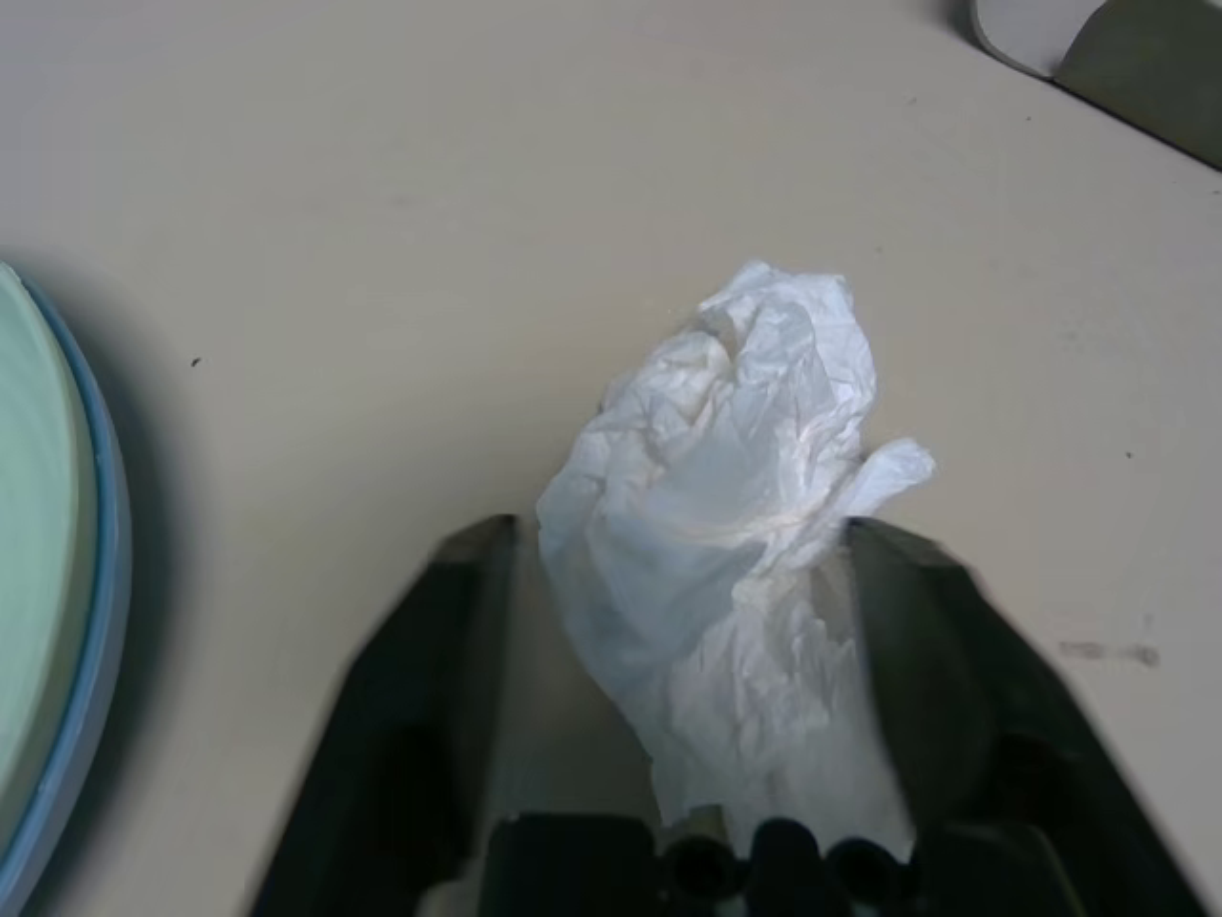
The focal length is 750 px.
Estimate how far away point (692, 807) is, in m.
0.10
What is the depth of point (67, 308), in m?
0.16
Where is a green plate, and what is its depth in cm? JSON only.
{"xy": [48, 488], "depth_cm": 12.6}
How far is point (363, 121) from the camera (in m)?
0.18
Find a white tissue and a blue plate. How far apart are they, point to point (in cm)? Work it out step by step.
White tissue: pixel (701, 497), depth ≈ 11.0 cm
Blue plate: pixel (44, 820), depth ≈ 10.4 cm
Offset in the image plane ≈ 10.3 cm
Depth offset = 11.0 − 10.4 = 0.6 cm
Total distance = √(offset in the image plane² + depth offset²) = √(10.3² + 0.6²) = 10.3 cm
